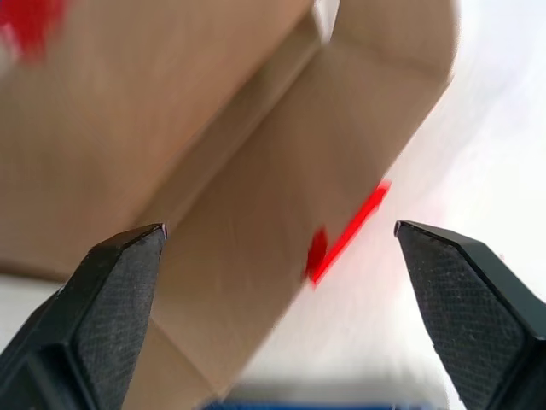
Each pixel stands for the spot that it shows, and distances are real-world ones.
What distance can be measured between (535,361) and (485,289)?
1.3 cm

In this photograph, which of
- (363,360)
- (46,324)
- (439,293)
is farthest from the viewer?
(363,360)

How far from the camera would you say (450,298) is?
0.074 meters

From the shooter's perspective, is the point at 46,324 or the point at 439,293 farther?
the point at 439,293

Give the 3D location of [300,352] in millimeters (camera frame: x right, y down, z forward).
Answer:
(13, 60, 135)

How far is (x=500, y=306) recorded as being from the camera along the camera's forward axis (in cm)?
6.0

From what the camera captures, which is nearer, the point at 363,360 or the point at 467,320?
the point at 467,320

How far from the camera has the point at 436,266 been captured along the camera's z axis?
0.080 meters

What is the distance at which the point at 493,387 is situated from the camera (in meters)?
0.062

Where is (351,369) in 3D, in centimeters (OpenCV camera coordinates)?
(3.4, 6.7, 13.5)

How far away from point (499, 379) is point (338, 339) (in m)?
0.079

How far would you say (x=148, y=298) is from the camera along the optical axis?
0.091 m

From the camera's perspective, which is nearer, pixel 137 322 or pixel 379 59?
pixel 137 322

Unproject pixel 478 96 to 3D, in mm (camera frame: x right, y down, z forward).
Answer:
(98, -50, 153)

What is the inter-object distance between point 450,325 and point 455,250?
17 millimetres

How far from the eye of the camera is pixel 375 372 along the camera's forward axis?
0.134 m

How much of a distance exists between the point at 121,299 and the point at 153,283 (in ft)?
0.083

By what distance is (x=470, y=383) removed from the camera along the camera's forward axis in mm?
68

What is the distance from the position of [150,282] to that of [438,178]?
0.411 ft

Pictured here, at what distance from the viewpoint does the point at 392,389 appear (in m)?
0.133

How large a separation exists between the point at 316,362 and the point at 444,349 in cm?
7.0

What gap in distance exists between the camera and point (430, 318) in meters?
0.083

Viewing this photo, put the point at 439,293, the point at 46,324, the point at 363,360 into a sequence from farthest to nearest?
the point at 363,360 > the point at 439,293 > the point at 46,324
